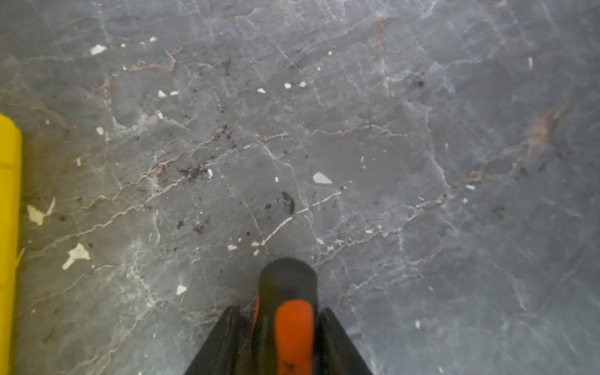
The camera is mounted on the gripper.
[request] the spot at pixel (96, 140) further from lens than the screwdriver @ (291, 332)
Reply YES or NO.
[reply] YES
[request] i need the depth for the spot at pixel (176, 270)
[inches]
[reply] 3.8 inches
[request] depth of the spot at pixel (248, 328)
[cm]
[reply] 9.7 centimeters
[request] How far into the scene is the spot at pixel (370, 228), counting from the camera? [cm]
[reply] 11.2 centimeters
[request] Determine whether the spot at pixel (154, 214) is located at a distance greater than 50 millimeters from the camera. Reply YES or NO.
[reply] YES
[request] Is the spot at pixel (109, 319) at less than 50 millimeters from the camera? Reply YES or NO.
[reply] NO
